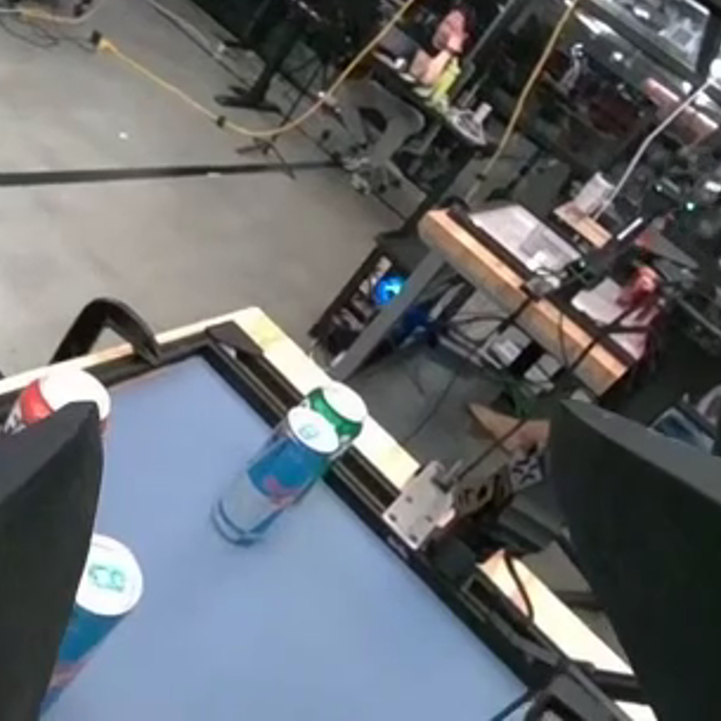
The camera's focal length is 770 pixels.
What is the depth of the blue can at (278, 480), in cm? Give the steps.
Actual span ≈ 5.1 cm
Edges: (253, 460), (299, 497)
Apparent span = √((299 − 253)² + (497 − 460)²) = 59 px
Depth = focal length × actual span / apparent span = 770 × 5.1 / 59 = 66.6 cm
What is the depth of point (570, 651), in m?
0.838
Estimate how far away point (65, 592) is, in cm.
9.3
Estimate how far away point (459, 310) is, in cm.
291.3
